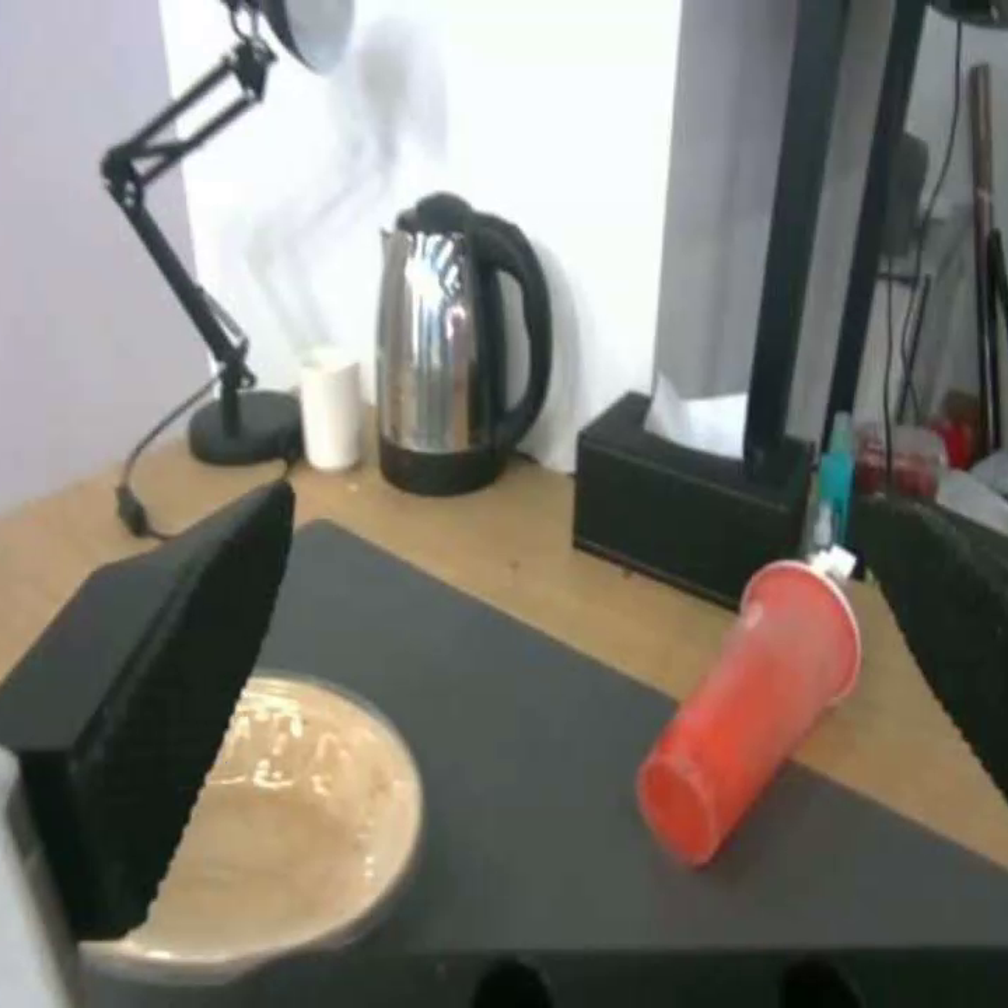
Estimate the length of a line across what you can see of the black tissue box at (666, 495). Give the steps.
Physical size ≈ 20.7 cm
Edge pixels: (576, 468), (801, 535)
Apparent size = √((801 - 576)² + (535 - 468)²) = 235 px
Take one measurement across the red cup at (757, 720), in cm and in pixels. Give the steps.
Physical size ≈ 7.1 cm
Edge pixels: (699, 686), (798, 744)
Apparent size = √((798 - 699)² + (744 - 686)²) = 115 px
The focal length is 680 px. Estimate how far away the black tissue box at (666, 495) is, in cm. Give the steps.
Distance = focal length × physical size / apparent size = 680 × 20.7 / 235 = 59.9 cm
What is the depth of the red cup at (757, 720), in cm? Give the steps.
Distance = focal length × physical size / apparent size = 680 × 7.1 / 115 = 42.0 cm
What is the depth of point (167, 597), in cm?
8.8
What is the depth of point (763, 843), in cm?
43.0
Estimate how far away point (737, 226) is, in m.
0.782
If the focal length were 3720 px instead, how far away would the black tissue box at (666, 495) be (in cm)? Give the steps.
Distance = focal length × physical size / apparent size = 3720 × 20.7 / 235 = 327.7 cm
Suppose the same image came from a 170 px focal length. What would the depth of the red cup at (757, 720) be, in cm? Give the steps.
Distance = focal length × physical size / apparent size = 170 × 7.1 / 115 = 10.5 cm
